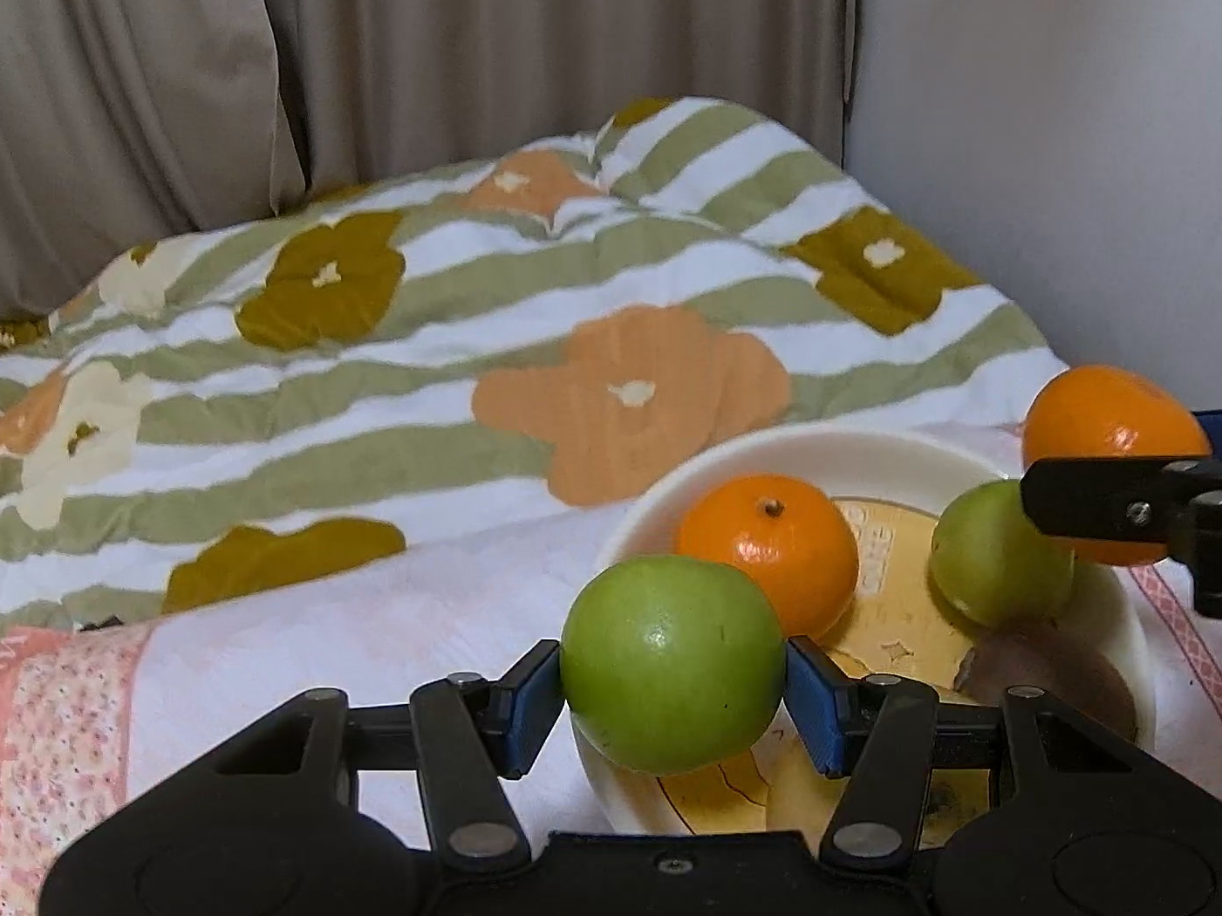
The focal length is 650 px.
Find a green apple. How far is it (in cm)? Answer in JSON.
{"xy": [673, 657], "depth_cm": 12.6}
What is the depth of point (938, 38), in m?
0.806
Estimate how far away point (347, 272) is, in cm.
70.5
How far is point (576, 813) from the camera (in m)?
0.191
